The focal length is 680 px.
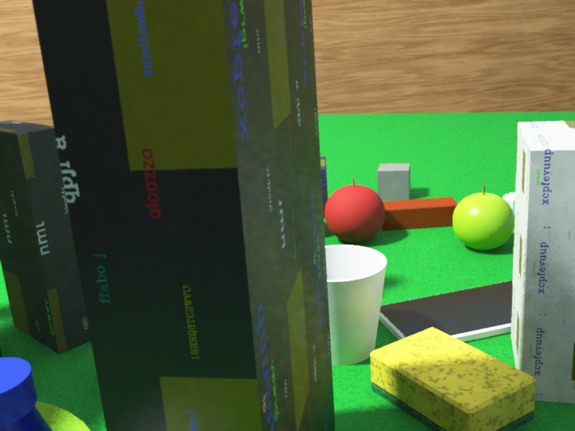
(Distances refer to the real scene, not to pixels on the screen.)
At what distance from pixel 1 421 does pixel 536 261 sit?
325 millimetres

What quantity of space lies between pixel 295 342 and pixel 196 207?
11.4 centimetres

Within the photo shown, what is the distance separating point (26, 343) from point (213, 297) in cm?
43.8

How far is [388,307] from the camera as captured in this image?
59.8cm

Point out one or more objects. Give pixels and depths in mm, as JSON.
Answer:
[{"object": "box", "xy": [39, 239], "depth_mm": 542}, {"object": "block", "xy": [419, 213], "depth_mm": 810}, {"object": "sponge", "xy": [452, 384], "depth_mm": 431}, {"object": "cube", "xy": [394, 181], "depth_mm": 926}]

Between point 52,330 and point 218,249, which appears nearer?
point 218,249

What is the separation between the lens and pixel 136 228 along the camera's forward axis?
0.710 ft

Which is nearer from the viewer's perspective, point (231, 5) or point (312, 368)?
point (231, 5)

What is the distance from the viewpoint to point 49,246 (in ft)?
1.80

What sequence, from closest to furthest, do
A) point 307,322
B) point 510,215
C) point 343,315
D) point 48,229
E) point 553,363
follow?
point 307,322 → point 553,363 → point 343,315 → point 48,229 → point 510,215

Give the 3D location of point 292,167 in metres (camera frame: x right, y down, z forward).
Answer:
(0.002, -0.021, 0.300)

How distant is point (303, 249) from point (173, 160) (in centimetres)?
13.3

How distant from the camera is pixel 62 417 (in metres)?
0.45

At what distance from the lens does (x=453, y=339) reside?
487mm

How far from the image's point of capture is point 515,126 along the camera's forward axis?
1368mm

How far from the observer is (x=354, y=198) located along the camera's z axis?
0.76m

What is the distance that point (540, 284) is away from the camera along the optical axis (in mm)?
435

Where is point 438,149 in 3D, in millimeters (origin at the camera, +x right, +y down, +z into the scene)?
(272, -120, 1222)
